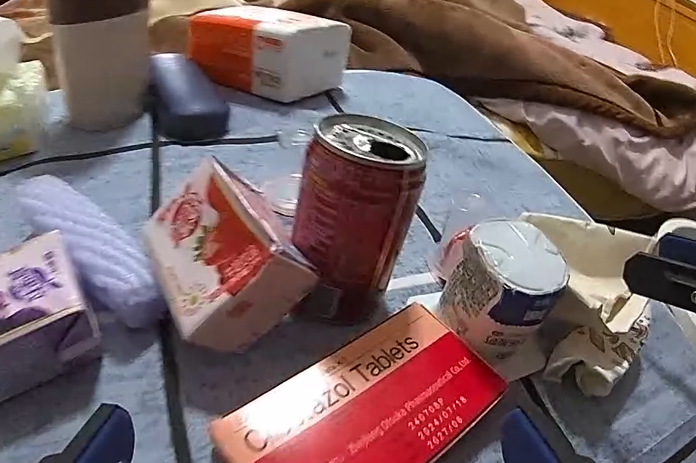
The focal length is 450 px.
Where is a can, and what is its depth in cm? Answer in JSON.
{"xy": [359, 215], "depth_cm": 17.2}
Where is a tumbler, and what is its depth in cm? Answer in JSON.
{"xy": [99, 41], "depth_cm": 26.5}
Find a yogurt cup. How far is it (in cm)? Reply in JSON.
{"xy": [508, 288], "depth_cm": 16.0}
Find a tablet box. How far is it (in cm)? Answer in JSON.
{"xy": [357, 426], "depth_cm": 15.5}
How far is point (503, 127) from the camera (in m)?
0.675
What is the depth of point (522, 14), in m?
0.904
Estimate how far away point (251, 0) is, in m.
0.852
